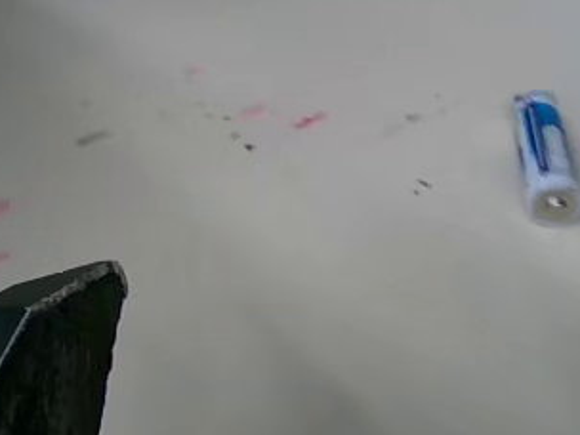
What's the actual width across the battery at pixel (548, 157) (inches)? Leave out the unit. 0.5
What's the range from the camera to the battery at pixel (548, 157) (inches)? Leave out the unit. 7.5
